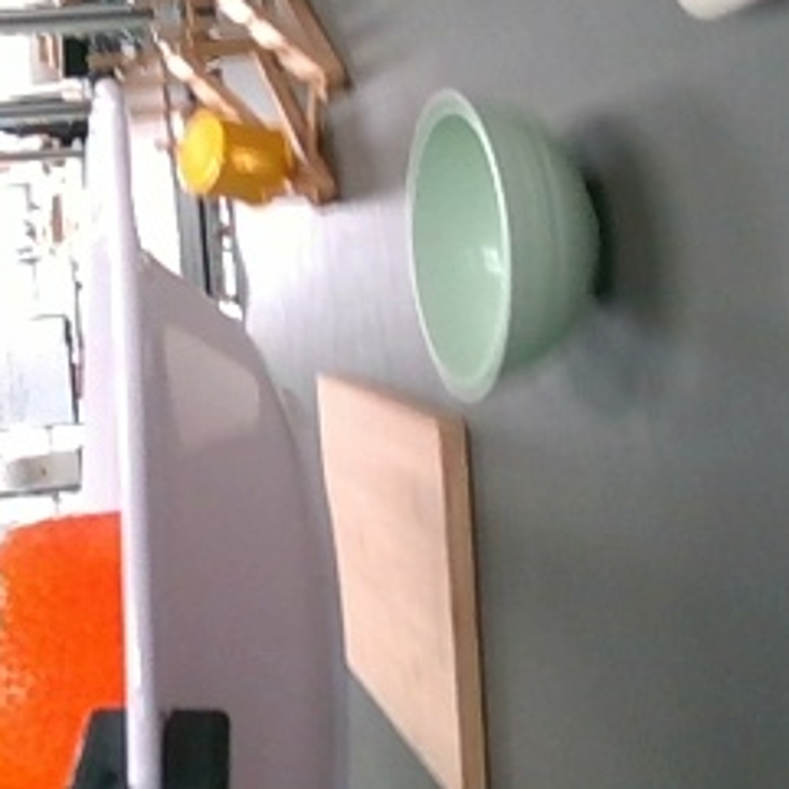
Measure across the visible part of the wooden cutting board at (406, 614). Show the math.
Physical span ≈ 24.6 cm
Endpoints: (391, 399), (416, 755)
Span in pixels = √((416 − 391)² + (755 − 399)²) = 357 px
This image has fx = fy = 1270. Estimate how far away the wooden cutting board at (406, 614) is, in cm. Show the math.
Distance = focal length × physical span ÷ span in pixels = 1270 × 24.6 ÷ 357 = 87.5 cm
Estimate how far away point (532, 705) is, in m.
0.68
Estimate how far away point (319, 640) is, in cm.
18.7
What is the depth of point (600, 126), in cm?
53.8
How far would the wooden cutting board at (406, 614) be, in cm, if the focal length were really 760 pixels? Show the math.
Distance = focal length × physical span ÷ span in pixels = 760 × 24.6 ÷ 357 = 52.4 cm
